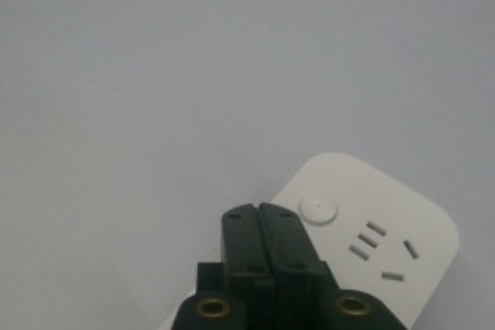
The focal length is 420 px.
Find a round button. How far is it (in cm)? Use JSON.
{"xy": [321, 210], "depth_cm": 16.2}
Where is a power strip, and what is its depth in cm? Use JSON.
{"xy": [380, 242], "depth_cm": 15.6}
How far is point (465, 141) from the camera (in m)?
0.218
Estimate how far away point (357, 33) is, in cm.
26.2
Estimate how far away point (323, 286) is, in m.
0.077
